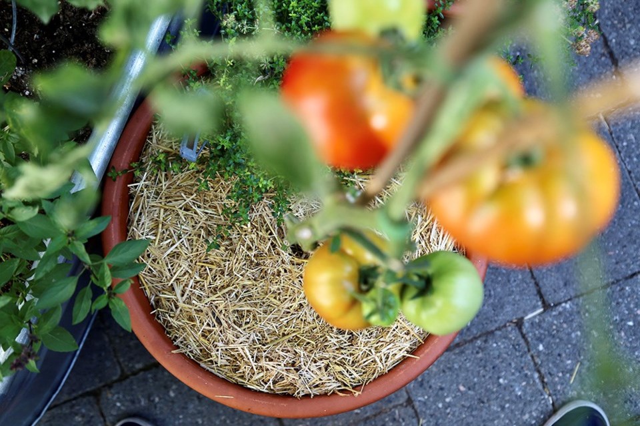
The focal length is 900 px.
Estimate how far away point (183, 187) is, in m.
0.83
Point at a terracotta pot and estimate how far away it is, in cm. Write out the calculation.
Pixel: (193, 368)
Opposite edges: (102, 211), (355, 408)
Apparent size = sqrt((355 - 102)^2 + (408 - 211)^2) = 321 px
Actual size ≈ 29.0 cm
Depth = focal length * actual size / apparent size = 900 * 29.0 / 321 = 81.3 cm
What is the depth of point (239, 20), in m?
0.77
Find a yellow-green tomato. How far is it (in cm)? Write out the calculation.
Pixel: (339, 281)
Opposite edges: (331, 323), (349, 236)
Apparent size = sqrt((349 - 331)^2 + (323 - 236)^2) = 89 px
Actual size ≈ 5.9 cm
Depth = focal length * actual size / apparent size = 900 * 5.9 / 89 = 59.7 cm
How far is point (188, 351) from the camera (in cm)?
83.2
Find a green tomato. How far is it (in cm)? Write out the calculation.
Pixel: (445, 295)
Opposite edges: (421, 327), (469, 260)
Apparent size = sqrt((469 - 421)^2 + (327 - 260)^2) = 82 px
Actual size ≈ 5.4 cm
Depth = focal length * actual size / apparent size = 900 * 5.4 / 82 = 59.3 cm
